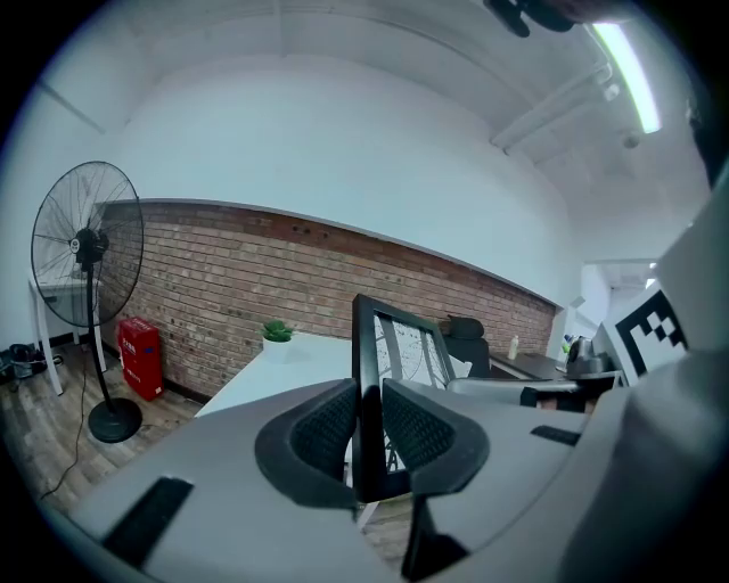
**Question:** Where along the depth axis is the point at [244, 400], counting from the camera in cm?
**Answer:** 35.6 cm

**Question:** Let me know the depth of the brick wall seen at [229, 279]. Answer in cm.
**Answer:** 92.6 cm

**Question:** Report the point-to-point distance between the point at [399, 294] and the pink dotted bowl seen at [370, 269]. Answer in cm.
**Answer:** This image doesn't seem to have a pink dotted bowl in it.

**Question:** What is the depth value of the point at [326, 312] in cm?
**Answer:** 106.5 cm

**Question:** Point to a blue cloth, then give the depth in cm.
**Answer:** I don't see a blue cloth.

